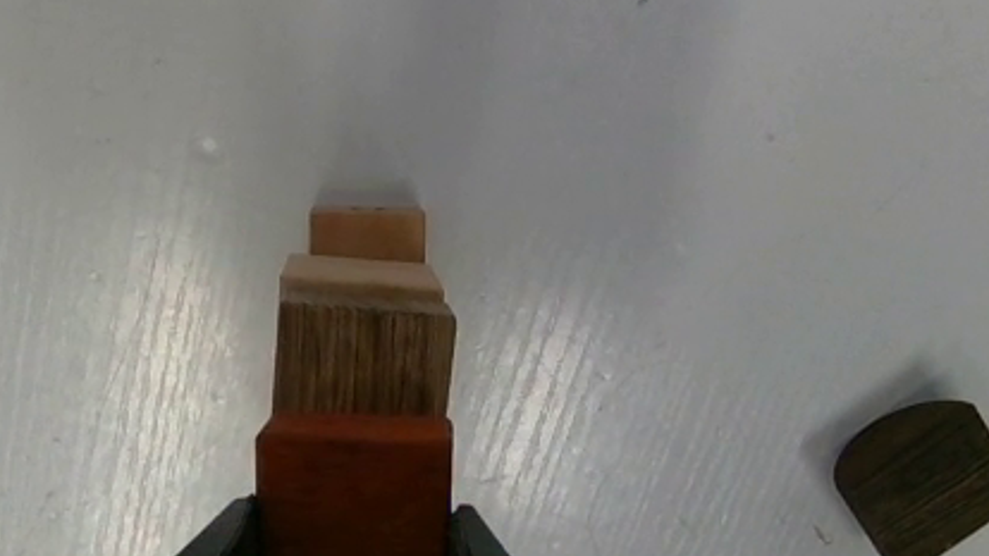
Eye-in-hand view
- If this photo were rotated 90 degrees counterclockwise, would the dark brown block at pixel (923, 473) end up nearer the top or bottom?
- Top
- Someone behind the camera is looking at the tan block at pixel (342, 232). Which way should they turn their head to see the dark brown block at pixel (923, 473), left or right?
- Right
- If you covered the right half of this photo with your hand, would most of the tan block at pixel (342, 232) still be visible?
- Yes
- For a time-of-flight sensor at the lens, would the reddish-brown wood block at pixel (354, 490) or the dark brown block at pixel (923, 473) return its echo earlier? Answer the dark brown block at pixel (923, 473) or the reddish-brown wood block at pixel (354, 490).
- The reddish-brown wood block
